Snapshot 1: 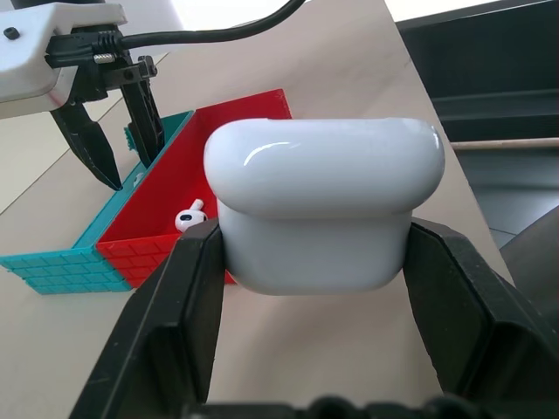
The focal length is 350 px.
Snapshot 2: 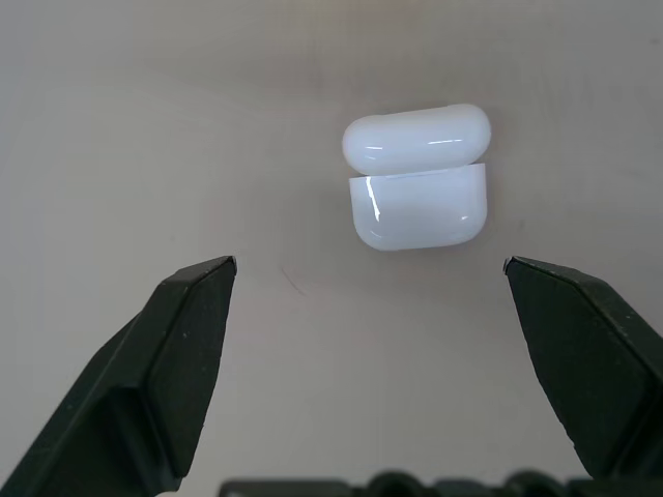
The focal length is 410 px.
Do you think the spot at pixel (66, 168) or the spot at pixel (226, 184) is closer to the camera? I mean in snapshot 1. The spot at pixel (226, 184).
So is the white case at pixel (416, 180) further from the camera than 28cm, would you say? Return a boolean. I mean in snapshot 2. False
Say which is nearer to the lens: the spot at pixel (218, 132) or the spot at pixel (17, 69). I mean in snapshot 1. The spot at pixel (218, 132).
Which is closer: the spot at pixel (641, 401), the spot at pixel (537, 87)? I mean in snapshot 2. The spot at pixel (641, 401).
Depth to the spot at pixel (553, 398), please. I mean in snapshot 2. 8.2cm.
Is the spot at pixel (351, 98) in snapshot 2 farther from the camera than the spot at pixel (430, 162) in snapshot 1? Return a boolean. True
